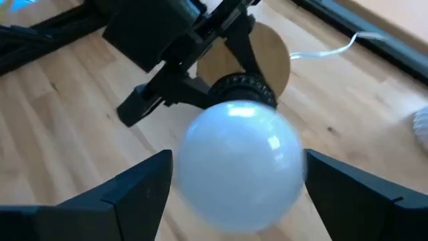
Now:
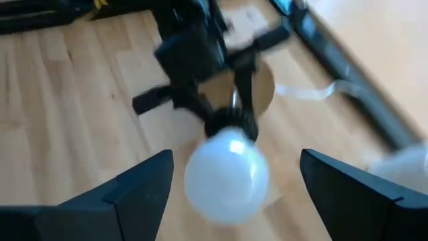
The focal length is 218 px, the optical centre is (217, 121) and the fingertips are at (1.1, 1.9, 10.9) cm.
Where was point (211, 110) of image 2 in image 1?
[208, 88]
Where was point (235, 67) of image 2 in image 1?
[224, 29]
